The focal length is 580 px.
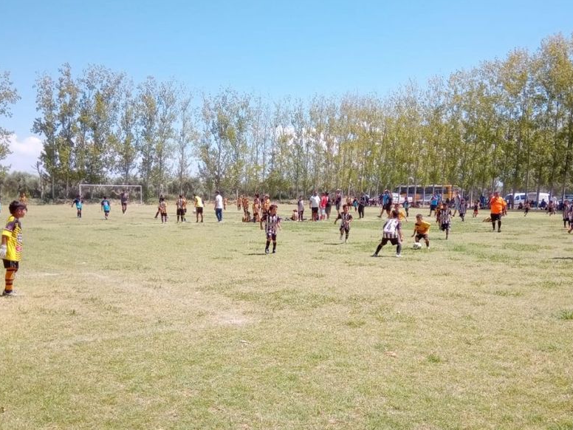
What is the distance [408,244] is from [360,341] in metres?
15.1

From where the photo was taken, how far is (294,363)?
6794 mm

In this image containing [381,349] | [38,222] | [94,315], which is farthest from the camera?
[38,222]

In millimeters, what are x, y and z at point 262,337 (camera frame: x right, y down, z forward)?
(-331, 1699, 8030)

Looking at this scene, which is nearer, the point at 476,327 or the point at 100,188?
the point at 476,327

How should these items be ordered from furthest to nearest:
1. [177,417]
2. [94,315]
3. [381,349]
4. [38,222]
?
[38,222] > [94,315] > [381,349] > [177,417]

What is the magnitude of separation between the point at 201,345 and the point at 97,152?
75013mm

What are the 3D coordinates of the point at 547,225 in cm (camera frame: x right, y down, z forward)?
(1528, 62, 3334)

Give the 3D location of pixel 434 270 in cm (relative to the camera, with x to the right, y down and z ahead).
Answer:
(378, 142, 1463)

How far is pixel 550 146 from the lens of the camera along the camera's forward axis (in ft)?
201

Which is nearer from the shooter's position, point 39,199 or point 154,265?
point 154,265

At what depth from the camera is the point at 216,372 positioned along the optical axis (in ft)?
21.3

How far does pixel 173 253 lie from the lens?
18331 mm

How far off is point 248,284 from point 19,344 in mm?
5484

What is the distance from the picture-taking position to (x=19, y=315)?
941cm

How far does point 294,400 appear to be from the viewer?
563 centimetres

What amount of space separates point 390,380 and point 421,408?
84cm

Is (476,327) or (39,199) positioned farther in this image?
(39,199)

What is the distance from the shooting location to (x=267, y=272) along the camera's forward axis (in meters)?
14.3

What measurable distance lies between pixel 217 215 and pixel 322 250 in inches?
675

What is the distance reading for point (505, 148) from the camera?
66196 millimetres

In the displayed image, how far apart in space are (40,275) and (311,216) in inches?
1117

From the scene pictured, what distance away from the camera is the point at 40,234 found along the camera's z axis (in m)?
25.4
